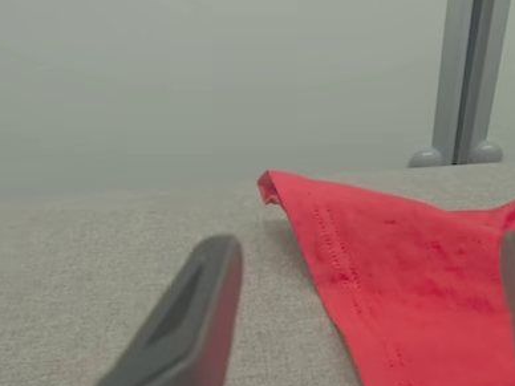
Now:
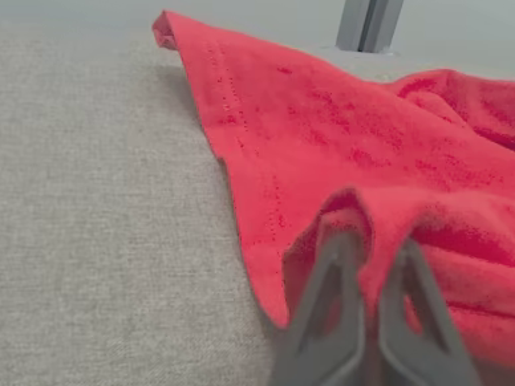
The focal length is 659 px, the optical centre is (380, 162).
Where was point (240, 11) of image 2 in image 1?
[339, 130]
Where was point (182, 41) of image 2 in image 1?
[287, 200]
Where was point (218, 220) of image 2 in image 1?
out of view
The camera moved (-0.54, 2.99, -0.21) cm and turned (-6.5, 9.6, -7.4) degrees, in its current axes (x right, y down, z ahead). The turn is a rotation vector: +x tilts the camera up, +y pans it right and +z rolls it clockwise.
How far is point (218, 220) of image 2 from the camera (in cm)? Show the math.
Match in image 1: out of view, so can't triangulate
Depth ≈ 23.2 cm
